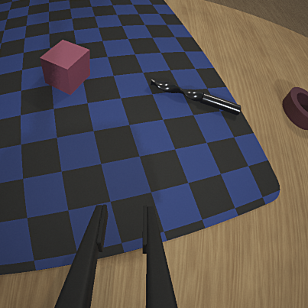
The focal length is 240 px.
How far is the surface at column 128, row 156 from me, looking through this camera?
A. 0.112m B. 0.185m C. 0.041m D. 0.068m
B
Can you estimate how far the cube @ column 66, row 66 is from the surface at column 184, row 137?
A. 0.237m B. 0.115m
B
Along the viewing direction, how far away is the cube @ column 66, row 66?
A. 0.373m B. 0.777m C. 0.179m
C
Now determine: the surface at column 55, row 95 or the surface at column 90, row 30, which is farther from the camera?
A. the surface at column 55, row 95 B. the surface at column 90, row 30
B
